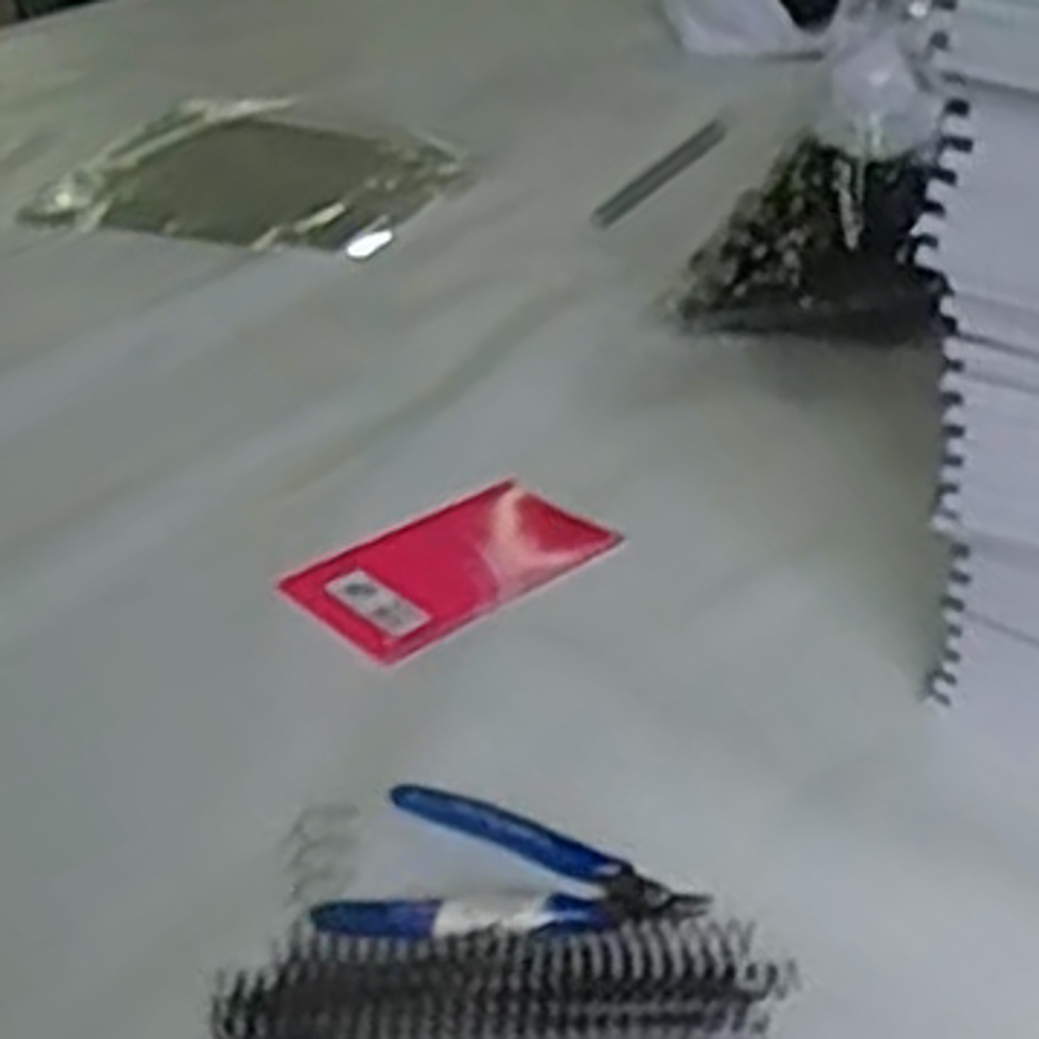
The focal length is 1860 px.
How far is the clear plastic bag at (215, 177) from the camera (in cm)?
118.5
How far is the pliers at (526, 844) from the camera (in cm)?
61.9
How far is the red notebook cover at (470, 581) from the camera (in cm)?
79.2
